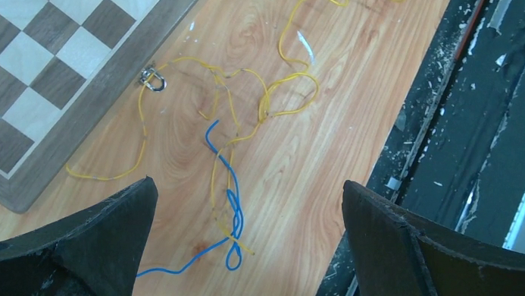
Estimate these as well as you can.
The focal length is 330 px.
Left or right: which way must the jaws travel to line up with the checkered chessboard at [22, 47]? left
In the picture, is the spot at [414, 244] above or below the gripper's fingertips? below
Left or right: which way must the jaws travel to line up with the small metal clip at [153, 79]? left
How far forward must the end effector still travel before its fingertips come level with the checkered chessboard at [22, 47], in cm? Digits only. 13.5
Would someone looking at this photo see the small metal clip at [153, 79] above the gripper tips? yes
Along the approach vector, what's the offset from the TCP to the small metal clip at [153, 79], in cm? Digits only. 14.6
